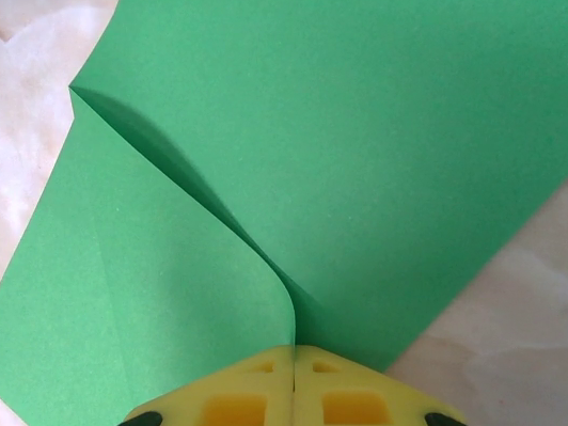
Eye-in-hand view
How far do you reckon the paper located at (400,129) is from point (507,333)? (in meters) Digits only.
0.042
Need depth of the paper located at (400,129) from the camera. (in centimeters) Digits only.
7.6
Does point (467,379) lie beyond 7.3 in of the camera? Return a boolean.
False
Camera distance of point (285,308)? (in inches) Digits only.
3.5
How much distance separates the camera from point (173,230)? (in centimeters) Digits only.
9.8
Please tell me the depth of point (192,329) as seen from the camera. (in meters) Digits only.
0.101
